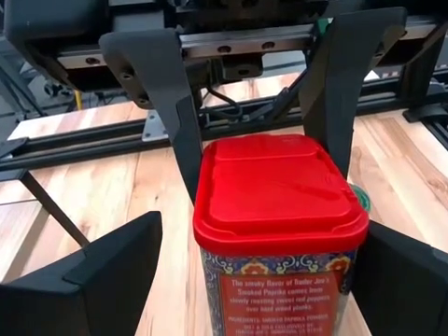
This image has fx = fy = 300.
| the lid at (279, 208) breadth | 1.7 inches |
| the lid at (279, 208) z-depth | 3.1 inches |
